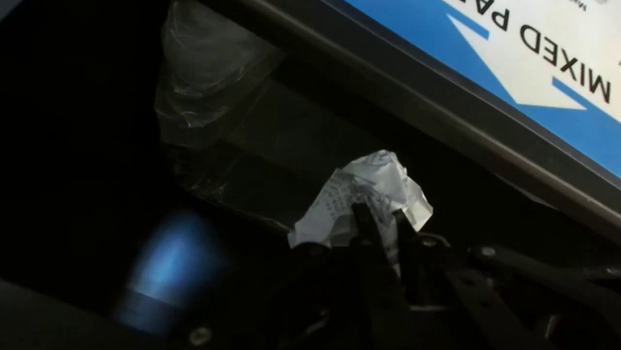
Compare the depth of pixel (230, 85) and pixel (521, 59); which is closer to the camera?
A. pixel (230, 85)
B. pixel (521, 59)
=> B. pixel (521, 59)
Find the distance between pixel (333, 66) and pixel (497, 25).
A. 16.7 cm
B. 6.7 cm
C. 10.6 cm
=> C. 10.6 cm
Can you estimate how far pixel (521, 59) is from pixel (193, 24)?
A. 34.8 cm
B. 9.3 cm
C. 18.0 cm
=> C. 18.0 cm
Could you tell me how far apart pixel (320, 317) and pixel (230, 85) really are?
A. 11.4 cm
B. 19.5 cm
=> B. 19.5 cm
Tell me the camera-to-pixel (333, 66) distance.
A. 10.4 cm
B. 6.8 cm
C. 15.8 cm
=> C. 15.8 cm
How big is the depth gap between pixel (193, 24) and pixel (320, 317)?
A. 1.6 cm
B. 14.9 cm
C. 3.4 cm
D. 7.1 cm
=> D. 7.1 cm
